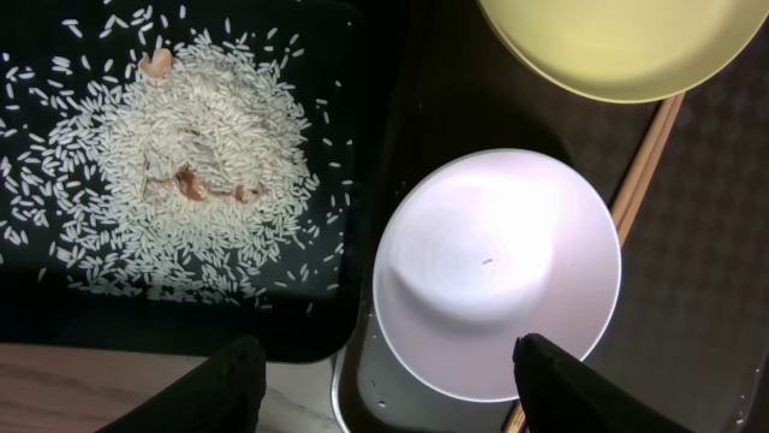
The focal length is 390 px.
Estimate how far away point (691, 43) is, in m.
0.220
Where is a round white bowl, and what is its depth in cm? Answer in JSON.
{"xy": [498, 265], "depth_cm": 22.5}
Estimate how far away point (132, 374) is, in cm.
21.2
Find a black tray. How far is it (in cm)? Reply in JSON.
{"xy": [52, 314], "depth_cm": 18.5}
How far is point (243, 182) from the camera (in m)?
0.199
